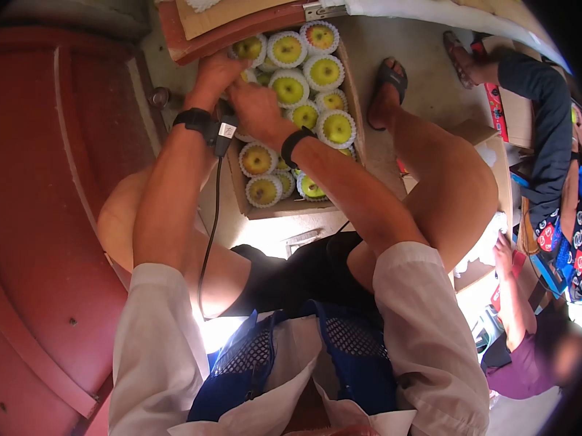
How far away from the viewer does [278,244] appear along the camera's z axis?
750 mm

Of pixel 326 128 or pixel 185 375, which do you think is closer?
pixel 185 375

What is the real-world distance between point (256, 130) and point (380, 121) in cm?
37.3

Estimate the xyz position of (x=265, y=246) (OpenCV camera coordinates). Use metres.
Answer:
(-0.086, 0.095, 0.740)

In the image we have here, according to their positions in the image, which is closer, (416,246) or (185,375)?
(185,375)

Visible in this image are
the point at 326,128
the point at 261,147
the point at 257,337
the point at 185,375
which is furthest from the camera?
the point at 261,147

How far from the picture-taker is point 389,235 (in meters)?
0.243

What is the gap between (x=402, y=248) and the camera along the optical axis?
22.6cm

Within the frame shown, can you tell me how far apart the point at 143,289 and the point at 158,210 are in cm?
9.8

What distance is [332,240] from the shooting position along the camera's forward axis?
471 millimetres

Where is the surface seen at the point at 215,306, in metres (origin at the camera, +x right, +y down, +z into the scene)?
(-0.136, 0.163, 0.369)

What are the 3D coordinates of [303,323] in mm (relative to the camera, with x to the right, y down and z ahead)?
(19, 139, 272)

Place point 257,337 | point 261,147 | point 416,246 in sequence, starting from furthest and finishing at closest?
point 261,147, point 257,337, point 416,246

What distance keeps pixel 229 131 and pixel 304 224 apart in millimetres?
472

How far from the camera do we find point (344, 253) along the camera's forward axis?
1.413ft

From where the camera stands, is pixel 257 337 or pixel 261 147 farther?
pixel 261 147

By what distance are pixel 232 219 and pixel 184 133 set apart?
1.691 feet

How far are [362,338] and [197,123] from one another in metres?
0.358

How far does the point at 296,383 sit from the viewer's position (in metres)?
0.152

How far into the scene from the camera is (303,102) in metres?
0.413

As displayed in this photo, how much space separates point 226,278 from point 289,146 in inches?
9.85

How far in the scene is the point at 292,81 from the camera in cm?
37.2

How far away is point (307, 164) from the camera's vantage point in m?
0.326
